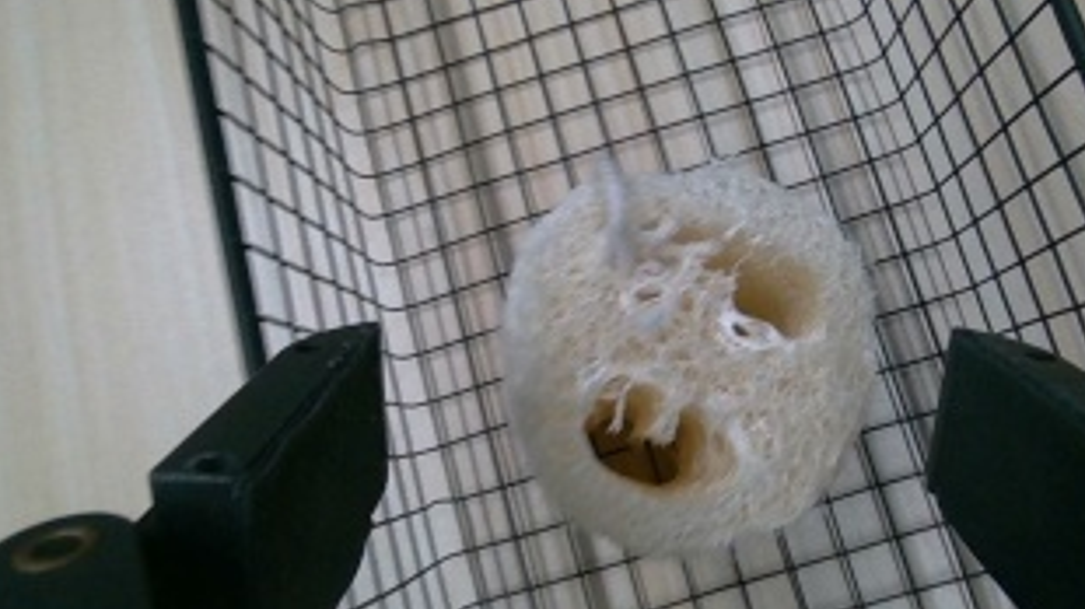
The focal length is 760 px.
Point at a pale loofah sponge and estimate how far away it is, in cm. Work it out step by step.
Location: (691, 323)
Edge pixels: (671, 175), (707, 544)
Size in pixels = sqrt((707 - 671)^2 + (544 - 175)^2) = 371 px
Actual size: about 5.7 cm
Distance from the camera = focal length * actual size / size in pixels = 760 * 5.7 / 371 = 11.7 cm
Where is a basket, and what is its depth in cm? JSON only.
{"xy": [446, 40], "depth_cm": 21.8}
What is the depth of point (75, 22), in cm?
23.0
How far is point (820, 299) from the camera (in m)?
0.12
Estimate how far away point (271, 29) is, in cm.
22.4
